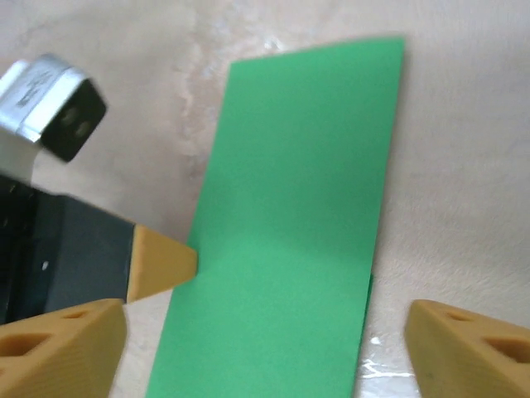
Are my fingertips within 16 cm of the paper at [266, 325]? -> Yes
